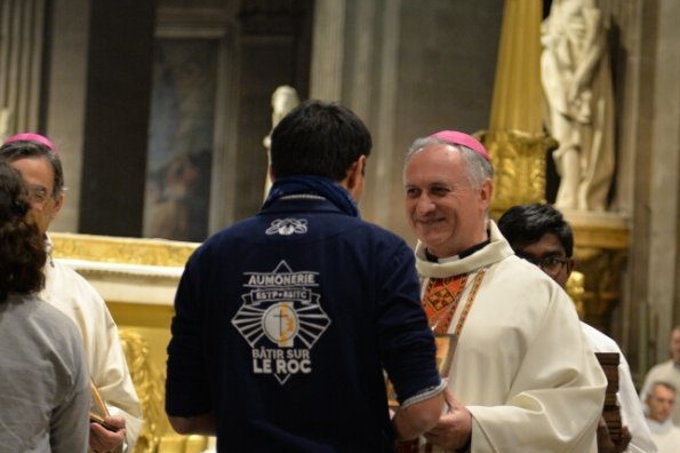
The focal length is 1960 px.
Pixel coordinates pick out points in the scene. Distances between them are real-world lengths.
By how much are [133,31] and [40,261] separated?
17839mm

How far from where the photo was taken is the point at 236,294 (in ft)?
12.0

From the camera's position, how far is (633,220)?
15.5 m

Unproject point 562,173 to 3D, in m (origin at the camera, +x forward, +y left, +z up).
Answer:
(15.46, -1.76, 0.42)

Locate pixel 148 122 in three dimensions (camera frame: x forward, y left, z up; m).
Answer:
(21.76, 2.11, 1.13)

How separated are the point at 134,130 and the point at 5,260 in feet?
58.2

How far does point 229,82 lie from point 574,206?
13724mm

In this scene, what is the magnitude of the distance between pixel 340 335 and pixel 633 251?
12086mm

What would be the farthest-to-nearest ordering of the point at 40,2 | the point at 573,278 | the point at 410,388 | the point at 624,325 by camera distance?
the point at 40,2 > the point at 624,325 > the point at 573,278 > the point at 410,388

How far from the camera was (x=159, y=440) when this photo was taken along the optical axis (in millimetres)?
8448

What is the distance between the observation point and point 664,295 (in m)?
15.0

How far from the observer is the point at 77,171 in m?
20.3

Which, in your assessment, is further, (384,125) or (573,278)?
(384,125)

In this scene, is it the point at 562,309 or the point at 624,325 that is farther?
the point at 624,325

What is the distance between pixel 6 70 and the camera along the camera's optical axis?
66.7 feet

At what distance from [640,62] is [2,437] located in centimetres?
1226

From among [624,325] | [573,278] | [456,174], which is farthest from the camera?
[624,325]

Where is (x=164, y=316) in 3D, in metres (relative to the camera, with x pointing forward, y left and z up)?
(8.24, 0.74, -0.38)

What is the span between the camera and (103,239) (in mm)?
8484

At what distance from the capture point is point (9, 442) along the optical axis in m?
3.81

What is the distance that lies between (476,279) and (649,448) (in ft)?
4.64

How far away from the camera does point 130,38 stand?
2151cm

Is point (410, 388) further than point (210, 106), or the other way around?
point (210, 106)
